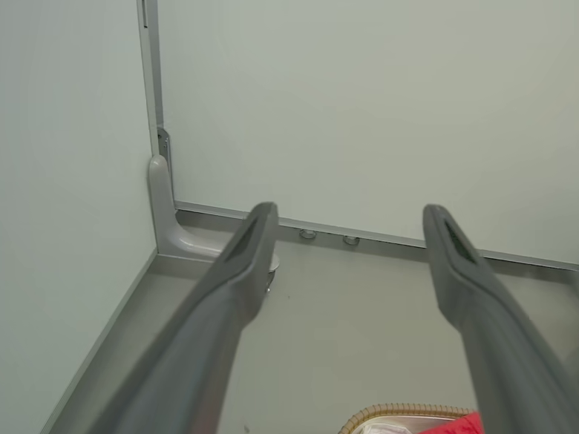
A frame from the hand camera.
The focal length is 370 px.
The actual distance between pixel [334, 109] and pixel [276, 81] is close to 107mm.
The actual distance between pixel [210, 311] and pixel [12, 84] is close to 313mm.
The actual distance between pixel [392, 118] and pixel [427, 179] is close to 145mm.
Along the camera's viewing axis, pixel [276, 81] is 587mm out.
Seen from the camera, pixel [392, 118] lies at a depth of 601mm.
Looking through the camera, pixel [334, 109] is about 604mm away.
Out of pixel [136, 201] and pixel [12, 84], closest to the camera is pixel [12, 84].
